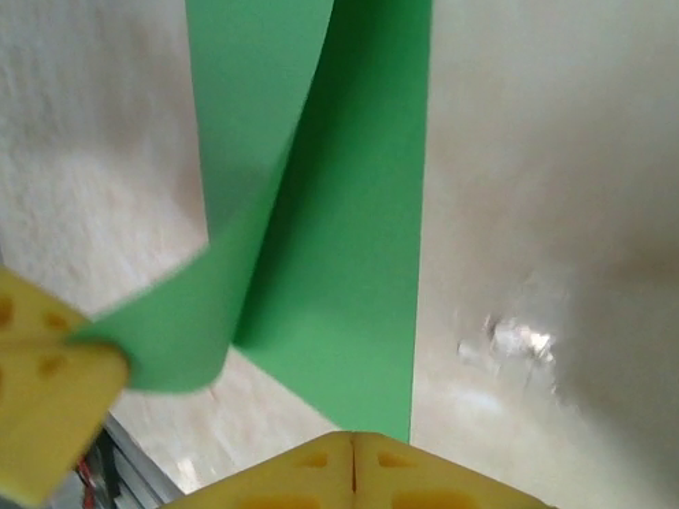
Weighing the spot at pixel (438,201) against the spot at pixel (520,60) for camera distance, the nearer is the spot at pixel (520,60).
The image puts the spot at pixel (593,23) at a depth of 81 millimeters.
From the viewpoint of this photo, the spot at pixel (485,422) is 114 millimeters away.
